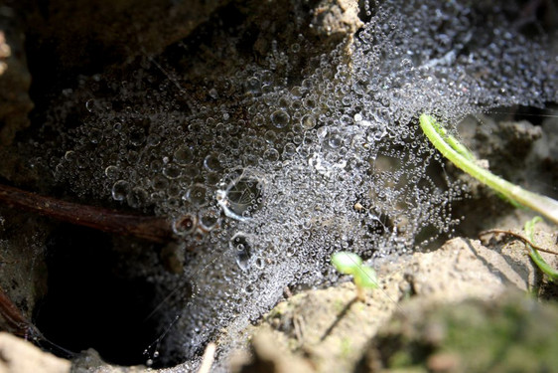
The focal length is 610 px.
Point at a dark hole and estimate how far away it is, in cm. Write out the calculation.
Pixel: (98, 300)
Edge pixels: (50, 239), (161, 365)
Apparent size = sqrt((161 - 50)^2 + (365 - 239)^2) = 168 px
True size ≈ 2.5 cm
Depth = focal length * true size / apparent size = 610 * 2.5 / 168 = 9.1 cm
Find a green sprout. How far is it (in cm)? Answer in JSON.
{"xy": [355, 271], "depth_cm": 6.8}
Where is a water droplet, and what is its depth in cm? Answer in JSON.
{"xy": [242, 196], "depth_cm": 8.7}
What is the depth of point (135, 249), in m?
0.092
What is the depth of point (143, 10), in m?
0.069
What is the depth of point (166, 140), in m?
0.084
